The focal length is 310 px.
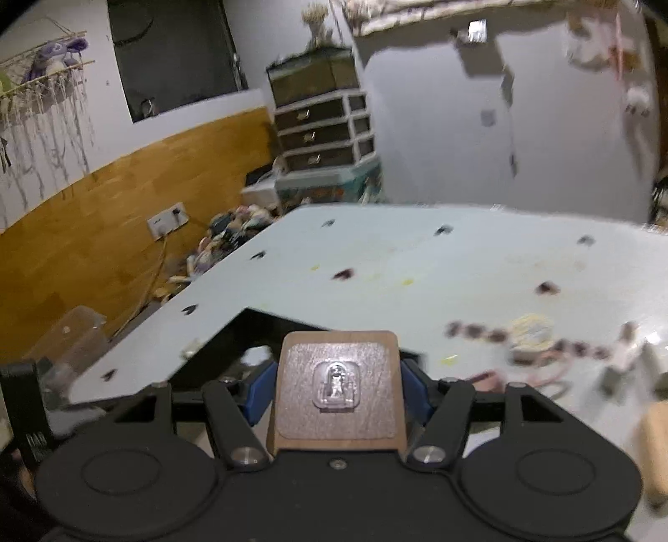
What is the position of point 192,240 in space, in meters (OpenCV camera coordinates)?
(-0.589, -0.195, 1.130)

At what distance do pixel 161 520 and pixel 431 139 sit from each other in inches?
48.44

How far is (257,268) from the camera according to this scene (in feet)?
1.786

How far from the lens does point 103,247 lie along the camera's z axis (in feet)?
2.715

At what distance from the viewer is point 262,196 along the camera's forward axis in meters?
1.221

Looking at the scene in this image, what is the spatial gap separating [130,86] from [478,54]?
1.269 meters

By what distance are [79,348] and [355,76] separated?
1241 mm

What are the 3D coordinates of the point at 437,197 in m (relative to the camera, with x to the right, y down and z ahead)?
(0.384, -0.364, 1.153)

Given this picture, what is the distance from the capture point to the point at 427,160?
3.602 ft

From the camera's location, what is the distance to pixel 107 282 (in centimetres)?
86.0

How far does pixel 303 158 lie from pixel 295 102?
0.747 feet

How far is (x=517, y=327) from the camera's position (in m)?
0.270

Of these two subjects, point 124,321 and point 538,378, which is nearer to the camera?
point 538,378

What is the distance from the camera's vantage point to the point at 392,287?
15.96 inches

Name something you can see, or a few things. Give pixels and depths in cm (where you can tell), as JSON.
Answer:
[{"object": "wooden square plaque", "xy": [336, 387]}, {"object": "black box", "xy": [259, 333], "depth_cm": 32.4}]

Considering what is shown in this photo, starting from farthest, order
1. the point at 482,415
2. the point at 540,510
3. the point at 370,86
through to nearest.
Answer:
the point at 370,86, the point at 482,415, the point at 540,510

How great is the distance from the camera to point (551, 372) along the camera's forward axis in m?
0.233

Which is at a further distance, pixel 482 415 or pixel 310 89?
pixel 310 89
